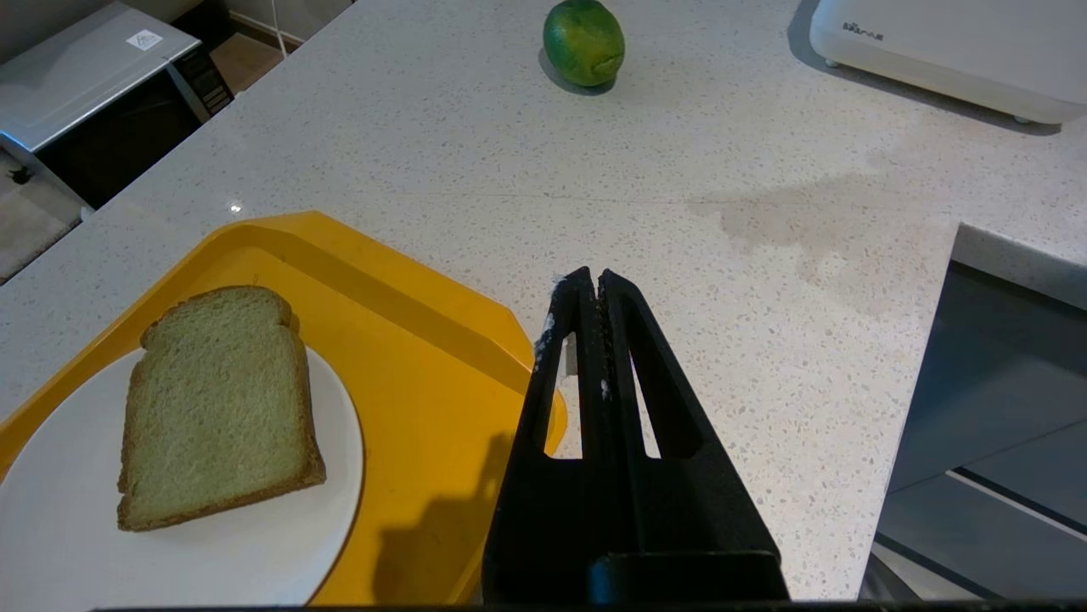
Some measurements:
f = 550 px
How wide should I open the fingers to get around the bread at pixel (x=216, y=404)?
11.0 cm.

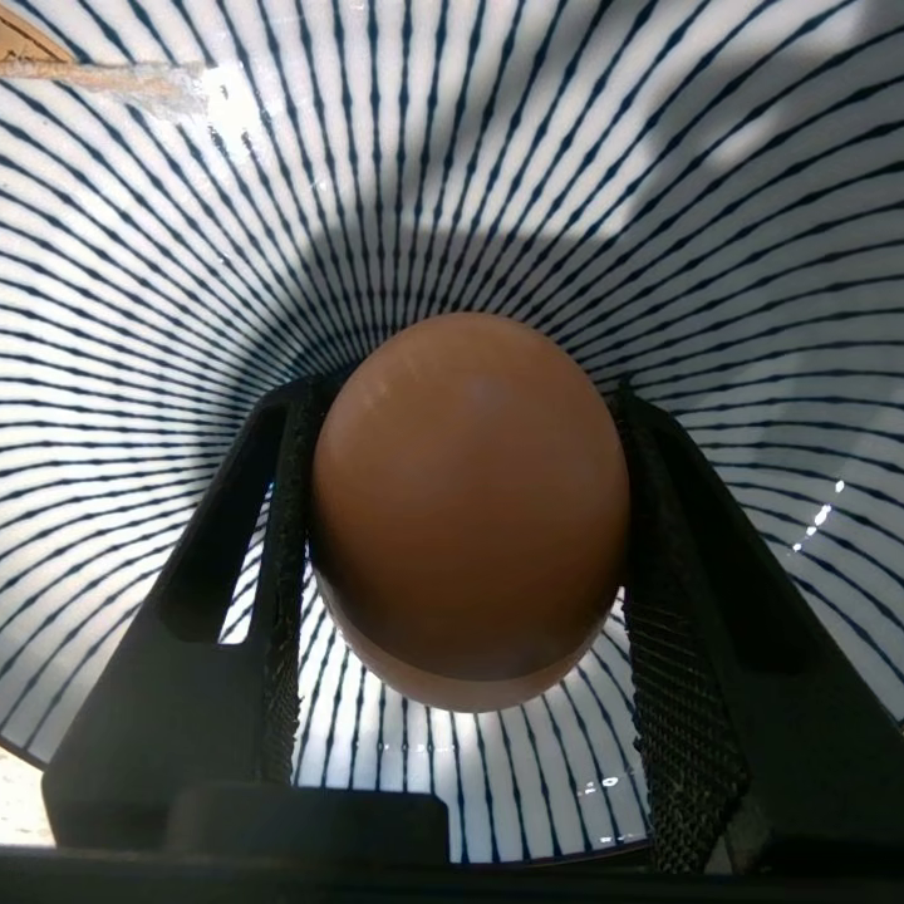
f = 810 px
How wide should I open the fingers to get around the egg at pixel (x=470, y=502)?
4.2 cm.

